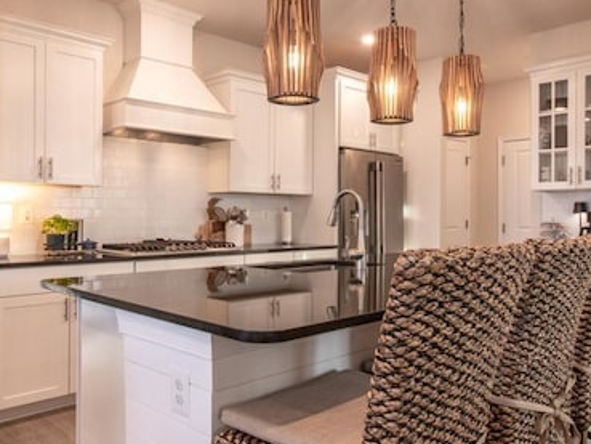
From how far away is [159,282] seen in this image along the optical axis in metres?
1.98

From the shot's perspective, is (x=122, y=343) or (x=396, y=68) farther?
(x=396, y=68)

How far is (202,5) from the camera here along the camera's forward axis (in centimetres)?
425

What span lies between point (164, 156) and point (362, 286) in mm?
2966

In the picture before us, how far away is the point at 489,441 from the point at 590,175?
12.4ft

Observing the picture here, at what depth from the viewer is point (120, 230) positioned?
420 centimetres

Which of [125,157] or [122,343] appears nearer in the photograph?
[122,343]

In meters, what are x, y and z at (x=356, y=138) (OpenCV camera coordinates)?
(0.59, -0.81, 5.32)

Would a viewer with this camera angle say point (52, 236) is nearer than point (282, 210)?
Yes

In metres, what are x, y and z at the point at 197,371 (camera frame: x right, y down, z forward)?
(-0.26, 0.40, 1.43)

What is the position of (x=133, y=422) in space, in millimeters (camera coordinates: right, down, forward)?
(-512, 633, 1692)

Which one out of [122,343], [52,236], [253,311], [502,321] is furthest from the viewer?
[52,236]

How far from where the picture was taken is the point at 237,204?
507 centimetres

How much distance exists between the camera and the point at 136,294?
168 cm

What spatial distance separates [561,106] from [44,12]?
419cm

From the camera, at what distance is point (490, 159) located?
22.6ft

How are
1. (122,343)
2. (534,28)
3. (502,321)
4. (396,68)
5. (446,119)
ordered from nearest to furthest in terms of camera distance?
(502,321) < (122,343) < (396,68) < (446,119) < (534,28)

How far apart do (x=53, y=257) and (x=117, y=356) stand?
1727 millimetres

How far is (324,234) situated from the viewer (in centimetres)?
526

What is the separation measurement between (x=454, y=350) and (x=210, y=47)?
444 centimetres

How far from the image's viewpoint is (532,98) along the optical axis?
194 inches

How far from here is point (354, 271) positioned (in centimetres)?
240

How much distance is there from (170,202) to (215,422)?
10.9ft
